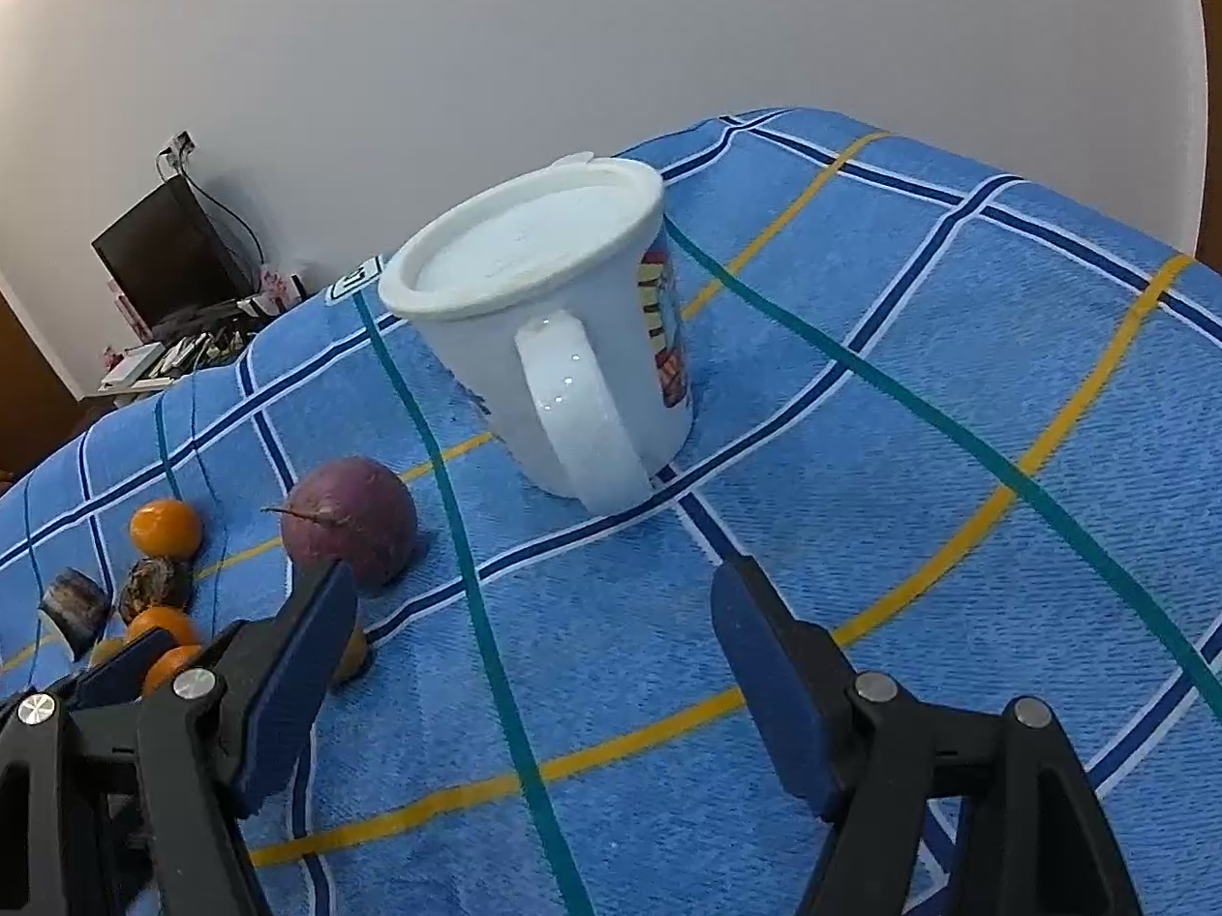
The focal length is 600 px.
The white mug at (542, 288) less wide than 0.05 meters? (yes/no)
no
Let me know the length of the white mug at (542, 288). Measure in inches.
That's around 4.8 inches.
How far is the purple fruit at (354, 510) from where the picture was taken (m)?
I'd estimate 0.199 meters.
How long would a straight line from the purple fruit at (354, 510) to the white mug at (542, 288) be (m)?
Approximately 0.103 meters.
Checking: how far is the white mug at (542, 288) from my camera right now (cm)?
Close to 15.5 centimeters.
